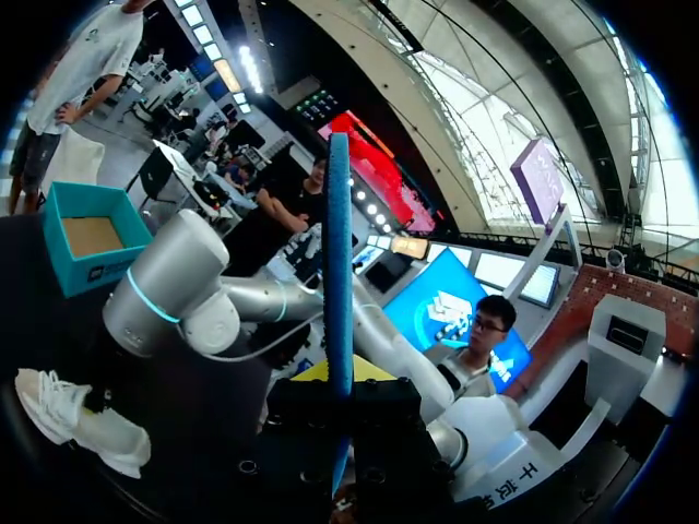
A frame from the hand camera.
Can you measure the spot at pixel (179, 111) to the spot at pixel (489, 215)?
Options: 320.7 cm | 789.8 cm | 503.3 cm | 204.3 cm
789.8 cm
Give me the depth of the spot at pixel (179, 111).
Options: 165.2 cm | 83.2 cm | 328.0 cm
328.0 cm
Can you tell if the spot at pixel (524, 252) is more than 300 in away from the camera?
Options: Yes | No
No
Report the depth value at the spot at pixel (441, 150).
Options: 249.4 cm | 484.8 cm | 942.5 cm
484.8 cm
